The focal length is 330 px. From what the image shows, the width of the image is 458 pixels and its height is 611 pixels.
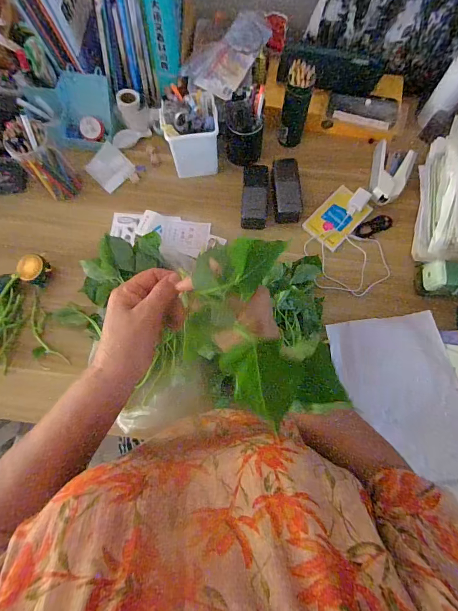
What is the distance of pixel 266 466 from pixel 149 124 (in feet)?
2.565

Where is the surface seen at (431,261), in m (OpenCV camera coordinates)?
(0.391, -0.084, 0.643)

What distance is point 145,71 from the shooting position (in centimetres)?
70.9

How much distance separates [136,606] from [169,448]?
0.149 m

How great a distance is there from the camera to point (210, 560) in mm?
229

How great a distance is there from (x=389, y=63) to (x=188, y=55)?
1.487 ft

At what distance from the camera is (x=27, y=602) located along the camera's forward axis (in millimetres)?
202

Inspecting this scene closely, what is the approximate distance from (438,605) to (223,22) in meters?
0.982

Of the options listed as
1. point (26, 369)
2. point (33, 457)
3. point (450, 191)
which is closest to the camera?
point (33, 457)

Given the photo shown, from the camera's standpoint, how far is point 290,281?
0.612 m

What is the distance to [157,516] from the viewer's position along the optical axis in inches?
10.06

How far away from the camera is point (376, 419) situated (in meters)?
0.637

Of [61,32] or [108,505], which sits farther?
[61,32]

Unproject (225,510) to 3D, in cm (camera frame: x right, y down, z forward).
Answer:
(-0.2, 16.1, 26.1)

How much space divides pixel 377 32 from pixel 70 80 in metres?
0.670

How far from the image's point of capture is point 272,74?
75.7 cm

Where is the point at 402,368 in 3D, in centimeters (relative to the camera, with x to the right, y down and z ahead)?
(33.2, 12.0, 63.8)

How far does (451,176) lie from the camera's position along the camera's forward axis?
612 mm

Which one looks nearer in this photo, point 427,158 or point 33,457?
point 33,457

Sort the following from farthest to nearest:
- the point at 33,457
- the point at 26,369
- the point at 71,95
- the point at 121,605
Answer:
the point at 71,95 > the point at 26,369 > the point at 33,457 > the point at 121,605

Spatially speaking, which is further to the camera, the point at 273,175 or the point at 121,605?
the point at 273,175

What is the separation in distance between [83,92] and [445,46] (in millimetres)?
782

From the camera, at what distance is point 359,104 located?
0.729 m
